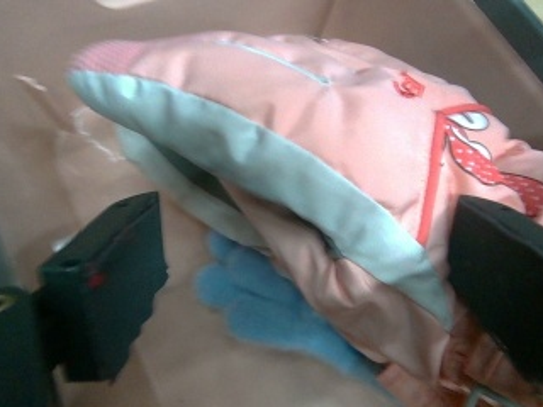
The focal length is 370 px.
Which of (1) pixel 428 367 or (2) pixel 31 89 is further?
(2) pixel 31 89

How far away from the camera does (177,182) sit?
0.142 metres

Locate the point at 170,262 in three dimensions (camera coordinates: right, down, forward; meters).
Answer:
(-0.047, 0.027, 0.170)

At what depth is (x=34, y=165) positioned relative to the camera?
14.6cm

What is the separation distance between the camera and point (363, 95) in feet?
0.287

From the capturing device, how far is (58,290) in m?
0.062

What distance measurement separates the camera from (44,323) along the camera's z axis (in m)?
0.063

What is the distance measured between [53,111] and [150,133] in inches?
4.56

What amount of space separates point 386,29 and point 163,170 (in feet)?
0.451

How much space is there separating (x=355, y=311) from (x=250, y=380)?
0.089 metres

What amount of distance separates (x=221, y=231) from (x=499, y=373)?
0.359 feet

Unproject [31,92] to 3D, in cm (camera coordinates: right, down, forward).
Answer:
(-10.2, -4.7, 15.6)

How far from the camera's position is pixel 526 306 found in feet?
0.220

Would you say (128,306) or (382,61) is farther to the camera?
(382,61)

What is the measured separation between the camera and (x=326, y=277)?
0.092 m

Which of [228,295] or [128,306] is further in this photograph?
[228,295]

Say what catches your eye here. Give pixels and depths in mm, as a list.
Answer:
- blue glove (268, 307): 170 mm

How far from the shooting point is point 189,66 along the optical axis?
0.084 metres
